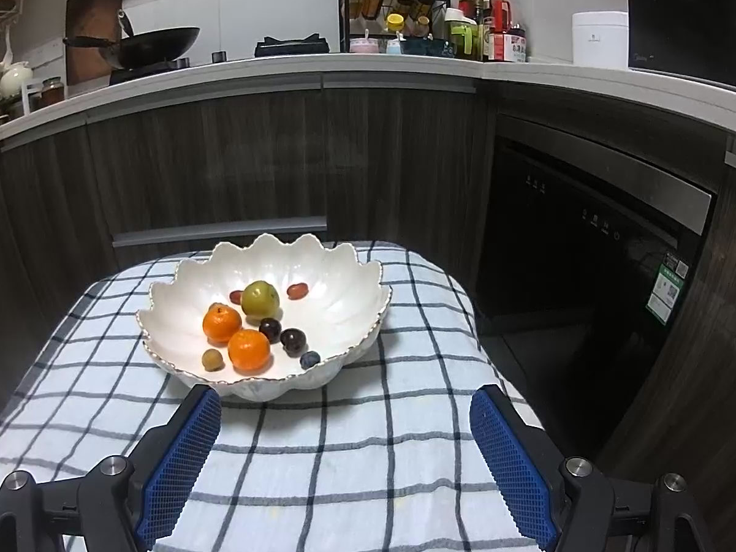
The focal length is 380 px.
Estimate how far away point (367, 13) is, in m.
1.03
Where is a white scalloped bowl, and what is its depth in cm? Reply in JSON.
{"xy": [335, 290], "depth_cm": 48.7}
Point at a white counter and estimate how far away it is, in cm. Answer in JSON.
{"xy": [401, 66], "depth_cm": 71.4}
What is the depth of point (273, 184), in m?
0.85
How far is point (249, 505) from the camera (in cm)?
25.1
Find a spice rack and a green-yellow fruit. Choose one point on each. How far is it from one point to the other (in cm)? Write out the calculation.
Spice rack: at (388, 0), depth ~ 96.4 cm
Green-yellow fruit: at (260, 299), depth ~ 43.6 cm
Difference in the image plane ~ 95.8 cm
Depth difference = 96.4 - 43.6 = 52.8 cm
Total distance = sqrt(difference in the image plane**2 + depth difference**2) = sqrt(95.8**2 + 52.8**2) = 109.4 cm
